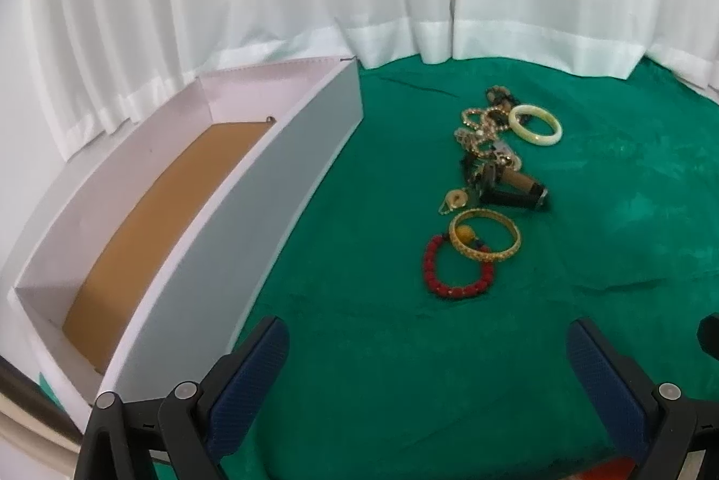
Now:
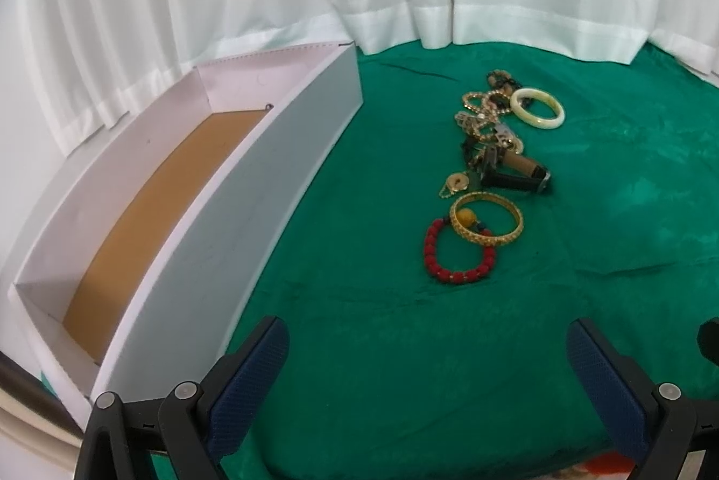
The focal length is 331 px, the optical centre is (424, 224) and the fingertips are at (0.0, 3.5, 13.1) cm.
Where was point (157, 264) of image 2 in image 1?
[163, 273]
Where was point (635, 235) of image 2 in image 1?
[631, 251]
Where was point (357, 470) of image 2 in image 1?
[358, 479]
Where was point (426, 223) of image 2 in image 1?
[426, 239]
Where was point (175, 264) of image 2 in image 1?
[181, 275]
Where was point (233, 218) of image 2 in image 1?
[237, 232]
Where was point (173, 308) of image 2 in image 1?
[178, 318]
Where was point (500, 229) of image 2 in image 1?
[498, 246]
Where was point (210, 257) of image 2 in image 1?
[215, 269]
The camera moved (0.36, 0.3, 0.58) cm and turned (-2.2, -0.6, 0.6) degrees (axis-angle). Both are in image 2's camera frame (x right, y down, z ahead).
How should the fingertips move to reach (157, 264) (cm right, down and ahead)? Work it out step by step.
Match in image 1: (163, 273)
Lens distortion: too large to triangulate
Depth by eye: about 15.7 cm
Right of the camera: about -16.8 cm
Down from the camera: about 2.5 cm
Offset = (right, down, depth) - fingertips = (-16.8, 2.5, 15.7) - (0.0, 3.5, 13.1) = (-16.8, -1.0, 2.6) cm
Would the fingertips close on that exact spot? no
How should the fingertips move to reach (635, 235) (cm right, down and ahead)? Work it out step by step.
Match in image 1: (631, 251)
Lens distortion: too large to triangulate
Depth by eye: about 28.1 cm
Right of the camera: about 21.0 cm
Down from the camera: about 1.1 cm
Offset = (right, down, depth) - fingertips = (21.0, 1.1, 28.1) - (0.0, 3.5, 13.1) = (21.0, -2.4, 15.0) cm
Would the fingertips close on that exact spot? no
